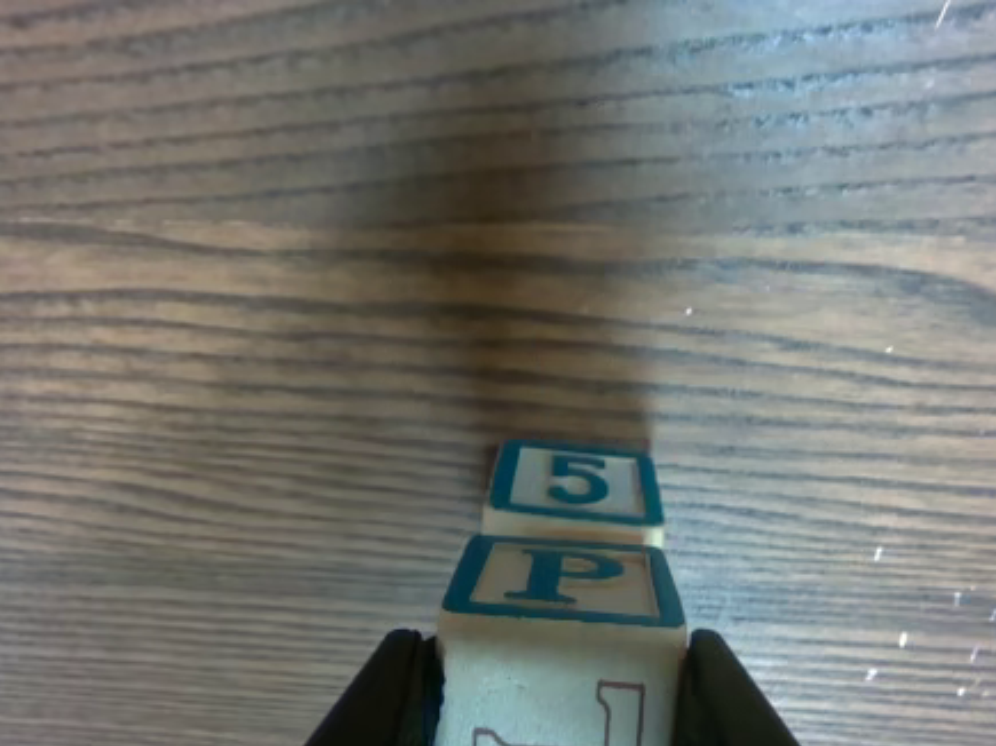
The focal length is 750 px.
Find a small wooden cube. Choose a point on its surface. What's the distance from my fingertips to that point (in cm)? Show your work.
Where the fingertips would meet: at (526, 676), depth ≈ 9.5 cm
Small wooden cube: at (573, 493), depth ≈ 12.7 cm
Ahead = object depth − fingertip depth = 12.7 − 9.5 = 3.2 cm
Right of the fingertips ≈ 0.8 cm
Down from the fingertips ≈ -2.0 cm
Total distance = √(ahead² + right² + down²) = √(3.2² + 0.8² + (-2.0)²) = 3.9 cm
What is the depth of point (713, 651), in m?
0.086
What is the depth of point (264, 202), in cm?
13.5
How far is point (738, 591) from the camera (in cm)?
15.7
